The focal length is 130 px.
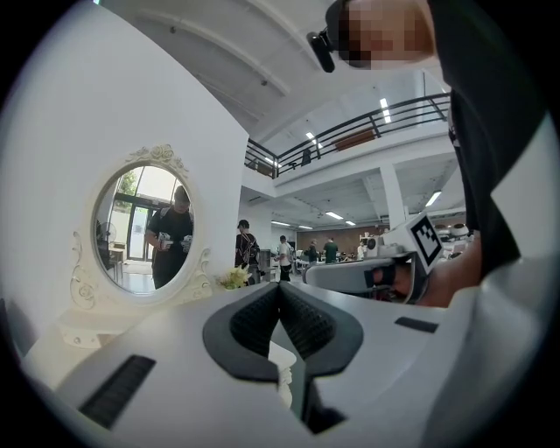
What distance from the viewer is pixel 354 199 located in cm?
353.2

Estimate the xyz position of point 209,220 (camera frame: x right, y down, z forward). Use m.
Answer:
(-0.360, -0.008, 0.637)

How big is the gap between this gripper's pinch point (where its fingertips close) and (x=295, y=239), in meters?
5.20

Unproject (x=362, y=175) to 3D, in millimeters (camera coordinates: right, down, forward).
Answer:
(1459, -809, 2012)

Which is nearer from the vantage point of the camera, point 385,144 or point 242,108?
point 385,144

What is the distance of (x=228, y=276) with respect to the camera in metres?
0.61

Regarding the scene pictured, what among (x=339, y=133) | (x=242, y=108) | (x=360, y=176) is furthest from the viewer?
(x=242, y=108)

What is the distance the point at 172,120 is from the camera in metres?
0.49

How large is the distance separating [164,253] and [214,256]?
24.3 centimetres

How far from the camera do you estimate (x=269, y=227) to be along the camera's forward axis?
4.68 m

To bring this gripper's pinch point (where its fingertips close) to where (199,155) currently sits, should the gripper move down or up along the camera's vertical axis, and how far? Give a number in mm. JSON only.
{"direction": "up", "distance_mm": 414}

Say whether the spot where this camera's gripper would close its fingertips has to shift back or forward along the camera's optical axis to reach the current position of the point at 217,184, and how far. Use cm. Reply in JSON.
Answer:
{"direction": "forward", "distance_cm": 58.1}

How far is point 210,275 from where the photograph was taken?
1.965 ft

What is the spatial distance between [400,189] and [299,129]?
373.5 cm

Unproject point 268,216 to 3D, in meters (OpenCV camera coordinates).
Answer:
(-0.395, -0.184, 4.720)

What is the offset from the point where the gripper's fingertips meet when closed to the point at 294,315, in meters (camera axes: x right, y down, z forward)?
(0.003, 0.015, -0.026)

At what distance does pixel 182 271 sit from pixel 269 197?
2.93 metres

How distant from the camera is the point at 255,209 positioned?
443.3 cm

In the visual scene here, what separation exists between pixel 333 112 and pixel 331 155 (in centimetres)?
233.5

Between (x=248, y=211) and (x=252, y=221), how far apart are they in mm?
377

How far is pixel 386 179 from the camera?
5.201 feet

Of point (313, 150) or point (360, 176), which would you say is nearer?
point (360, 176)

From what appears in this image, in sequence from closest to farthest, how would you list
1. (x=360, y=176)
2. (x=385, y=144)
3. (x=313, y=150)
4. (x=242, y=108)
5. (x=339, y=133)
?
(x=385, y=144) → (x=360, y=176) → (x=339, y=133) → (x=313, y=150) → (x=242, y=108)

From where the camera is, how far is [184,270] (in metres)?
0.49

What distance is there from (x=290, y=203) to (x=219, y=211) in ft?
11.33

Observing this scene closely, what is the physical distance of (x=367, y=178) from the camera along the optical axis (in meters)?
2.17

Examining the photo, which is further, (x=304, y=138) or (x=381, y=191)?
(x=304, y=138)
